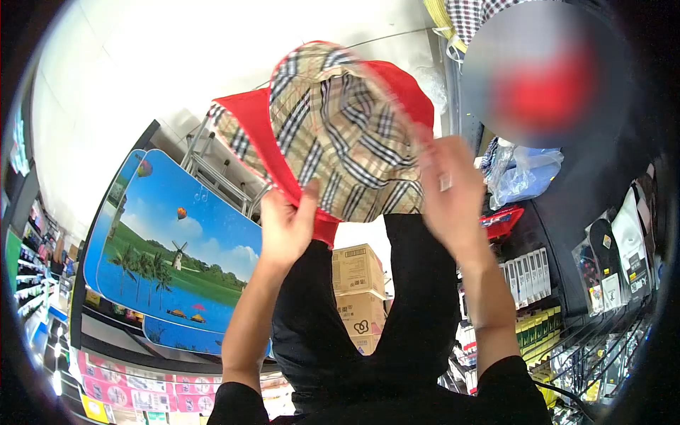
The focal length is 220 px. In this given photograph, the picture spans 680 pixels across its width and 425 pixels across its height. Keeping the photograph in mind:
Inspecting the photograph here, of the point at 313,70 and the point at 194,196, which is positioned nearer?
the point at 313,70

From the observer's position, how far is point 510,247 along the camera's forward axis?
0.935m

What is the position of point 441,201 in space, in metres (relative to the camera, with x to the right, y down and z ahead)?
(0.105, -0.007, 0.203)

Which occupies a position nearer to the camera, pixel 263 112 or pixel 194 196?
pixel 263 112

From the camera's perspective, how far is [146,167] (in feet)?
1.279

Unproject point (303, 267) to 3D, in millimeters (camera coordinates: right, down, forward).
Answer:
(-69, 120, 432)

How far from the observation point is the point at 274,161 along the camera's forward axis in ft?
0.691

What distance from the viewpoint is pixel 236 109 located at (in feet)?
0.590

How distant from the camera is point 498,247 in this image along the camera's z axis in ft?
3.265

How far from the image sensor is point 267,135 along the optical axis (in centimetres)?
19.7

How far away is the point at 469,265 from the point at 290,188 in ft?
0.787

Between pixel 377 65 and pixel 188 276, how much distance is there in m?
0.603

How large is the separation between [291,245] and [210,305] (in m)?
0.448

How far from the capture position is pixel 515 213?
81.1 cm

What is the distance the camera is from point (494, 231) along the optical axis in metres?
0.931

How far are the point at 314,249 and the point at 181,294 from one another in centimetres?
36.9

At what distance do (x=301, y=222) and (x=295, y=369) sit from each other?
0.352 meters

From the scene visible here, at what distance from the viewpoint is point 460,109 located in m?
0.479

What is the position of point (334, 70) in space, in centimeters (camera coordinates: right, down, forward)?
(-0.3, -15.0, 20.3)

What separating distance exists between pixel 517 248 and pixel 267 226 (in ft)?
4.248
